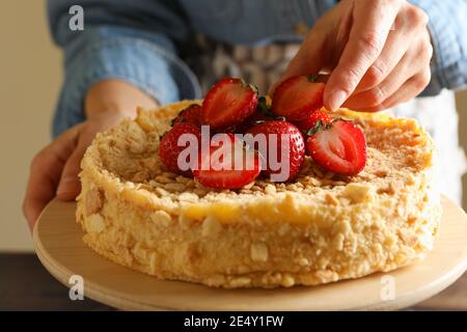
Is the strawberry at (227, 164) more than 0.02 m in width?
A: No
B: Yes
B

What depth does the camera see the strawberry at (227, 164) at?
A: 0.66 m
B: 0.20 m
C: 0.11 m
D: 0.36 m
A

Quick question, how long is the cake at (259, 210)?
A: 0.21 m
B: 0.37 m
A

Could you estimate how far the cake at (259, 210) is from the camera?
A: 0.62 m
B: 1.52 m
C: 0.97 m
A

